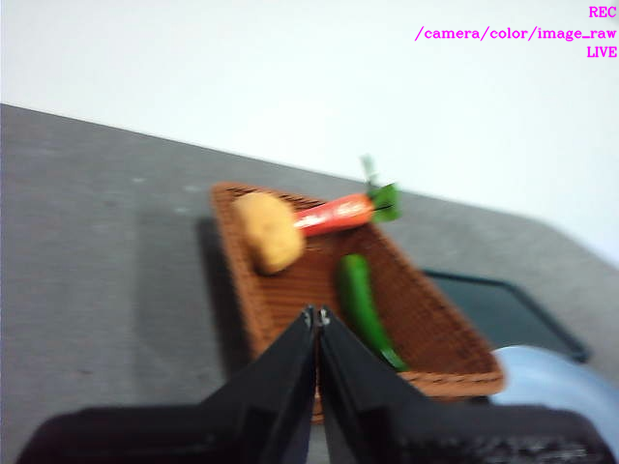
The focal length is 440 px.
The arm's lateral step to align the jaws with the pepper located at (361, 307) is four centimetres to the right.
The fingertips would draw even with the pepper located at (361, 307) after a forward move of twenty-two centimetres.
